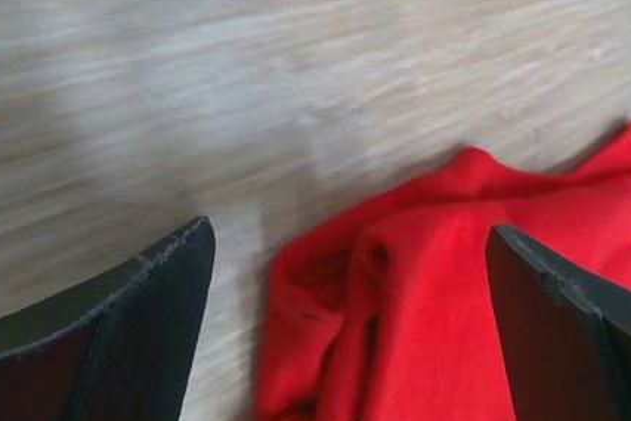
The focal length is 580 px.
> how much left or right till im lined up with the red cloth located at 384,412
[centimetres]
right: 0.9 centimeters
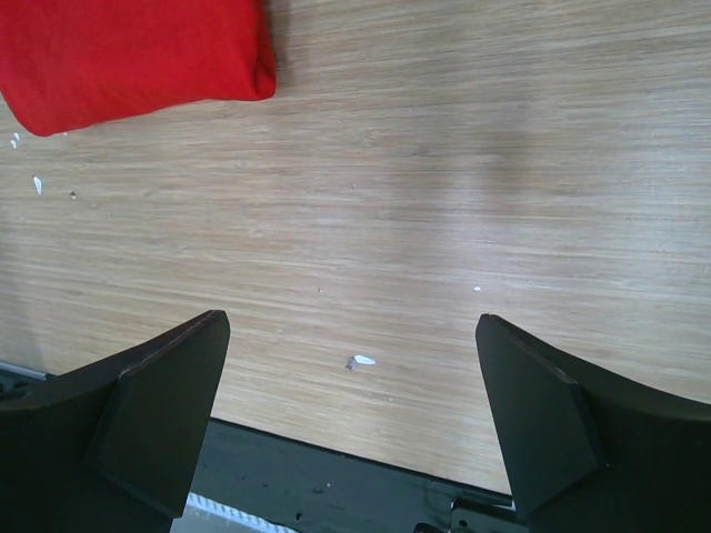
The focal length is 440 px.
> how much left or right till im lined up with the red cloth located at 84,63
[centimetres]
left: 18.3 centimeters
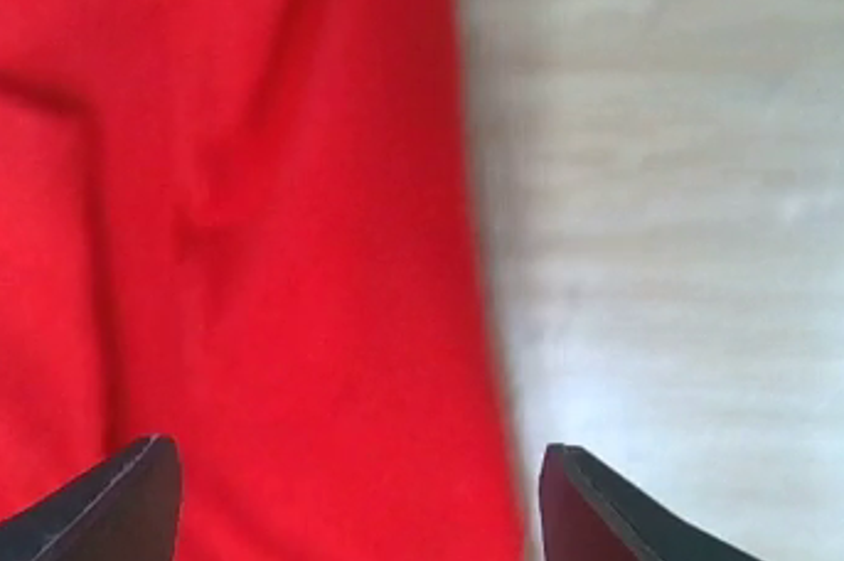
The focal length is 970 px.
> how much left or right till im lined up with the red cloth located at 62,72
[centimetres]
left: 8.4 centimeters
